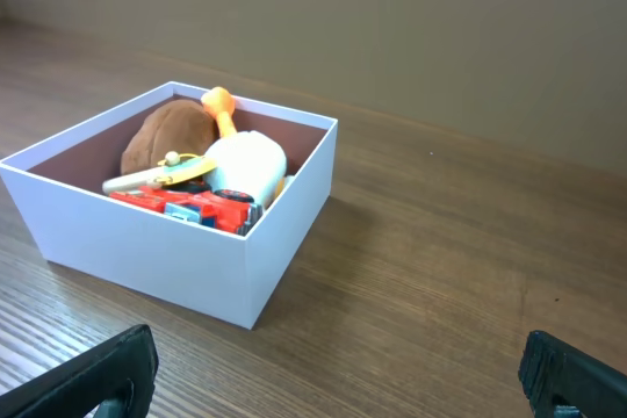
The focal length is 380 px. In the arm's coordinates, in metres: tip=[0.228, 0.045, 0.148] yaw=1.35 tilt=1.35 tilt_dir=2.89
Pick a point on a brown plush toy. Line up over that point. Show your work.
Brown plush toy: pixel (178, 129)
Where the gripper would land: below the picture
Gap right in the picture ≈ -0.140 m
Gap up in the picture ≈ 0.246 m
Picture right, in the arm's axes = (cos(yaw), sin(yaw)) = (cos(1.35), sin(1.35)) = (0.219, 0.976)
Picture up, in the arm's axes = (-sin(yaw), cos(yaw)) = (-0.976, 0.219)
Move = gap right × picture right + gap up × picture up = -0.140 × (0.219, 0.976) + 0.246 × (-0.976, 0.219) = (-0.271, -0.083) m
Goal = tip + move = (0.228, 0.045) + (-0.271, -0.083) = (-0.043, -0.038) m
Length of the move = √((-0.271)² + (-0.083)²) = 0.283 m
Lined up already (within 0.02 m)? 0.283 ≥ 0.02, so no
